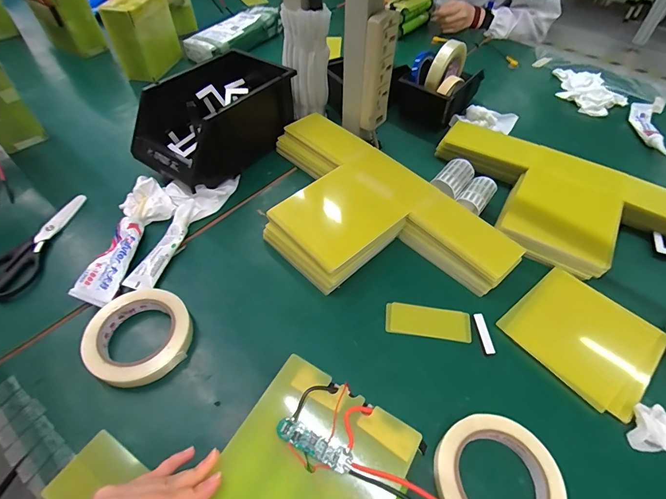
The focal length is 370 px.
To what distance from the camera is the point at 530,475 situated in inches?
13.98

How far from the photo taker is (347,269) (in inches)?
18.72

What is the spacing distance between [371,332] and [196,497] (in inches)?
9.81

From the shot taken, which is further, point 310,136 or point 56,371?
point 310,136

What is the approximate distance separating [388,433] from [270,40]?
0.981 meters

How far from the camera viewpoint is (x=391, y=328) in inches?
18.07

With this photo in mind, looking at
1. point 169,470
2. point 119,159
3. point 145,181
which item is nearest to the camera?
point 169,470

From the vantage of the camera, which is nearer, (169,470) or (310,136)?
(169,470)

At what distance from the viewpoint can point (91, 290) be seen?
447 millimetres

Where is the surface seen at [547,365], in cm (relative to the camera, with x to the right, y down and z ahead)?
(24.5, 13.3, 42.5)

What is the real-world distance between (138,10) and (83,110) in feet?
0.733

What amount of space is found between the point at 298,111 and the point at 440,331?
0.471m

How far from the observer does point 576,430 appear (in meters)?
0.382

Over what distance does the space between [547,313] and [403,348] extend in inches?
7.37

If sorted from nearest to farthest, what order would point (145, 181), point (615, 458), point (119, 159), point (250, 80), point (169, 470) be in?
point (169, 470) < point (615, 458) < point (145, 181) < point (119, 159) < point (250, 80)

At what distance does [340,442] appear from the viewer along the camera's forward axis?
1.002 ft

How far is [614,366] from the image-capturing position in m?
0.420

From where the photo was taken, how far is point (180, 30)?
0.979 meters

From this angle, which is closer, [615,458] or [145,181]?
[615,458]

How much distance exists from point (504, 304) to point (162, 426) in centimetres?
42.0

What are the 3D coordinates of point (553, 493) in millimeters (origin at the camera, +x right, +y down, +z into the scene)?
(198, 220, 334)

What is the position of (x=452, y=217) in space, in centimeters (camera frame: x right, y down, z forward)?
(16.5, -4.3, 51.1)

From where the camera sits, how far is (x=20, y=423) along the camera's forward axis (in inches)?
14.75
